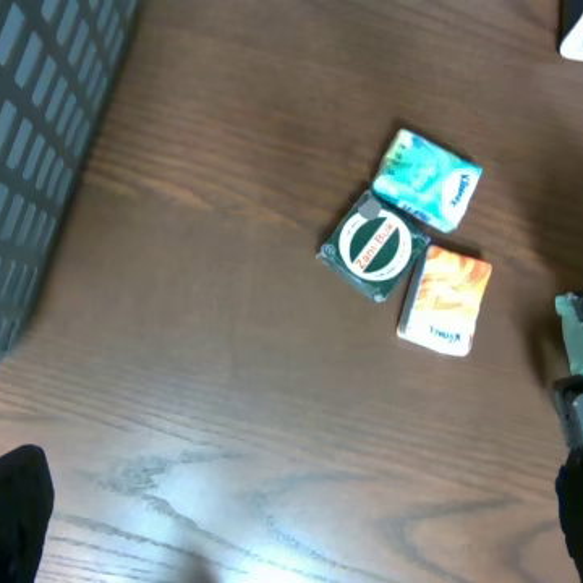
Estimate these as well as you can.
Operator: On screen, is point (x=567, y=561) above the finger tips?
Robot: No.
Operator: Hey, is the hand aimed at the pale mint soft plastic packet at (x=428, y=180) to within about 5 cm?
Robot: No
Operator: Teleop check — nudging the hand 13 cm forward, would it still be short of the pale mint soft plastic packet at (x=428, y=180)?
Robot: Yes
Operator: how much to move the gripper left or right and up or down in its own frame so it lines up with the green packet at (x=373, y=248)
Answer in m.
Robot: The gripper should go 0.055 m right and 0.074 m down.
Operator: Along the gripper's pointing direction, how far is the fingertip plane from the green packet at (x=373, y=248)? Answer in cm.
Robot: I'd say 30.3 cm.
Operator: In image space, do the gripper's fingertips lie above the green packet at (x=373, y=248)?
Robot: No.
